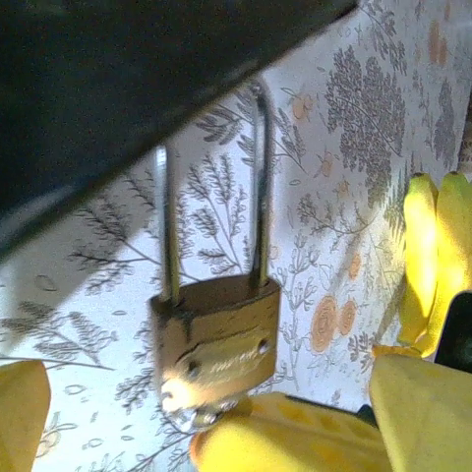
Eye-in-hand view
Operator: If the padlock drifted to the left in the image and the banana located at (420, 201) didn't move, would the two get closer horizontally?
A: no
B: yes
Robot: A
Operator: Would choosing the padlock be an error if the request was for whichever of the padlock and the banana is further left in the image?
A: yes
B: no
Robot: B
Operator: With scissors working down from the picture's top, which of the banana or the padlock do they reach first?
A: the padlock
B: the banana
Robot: B
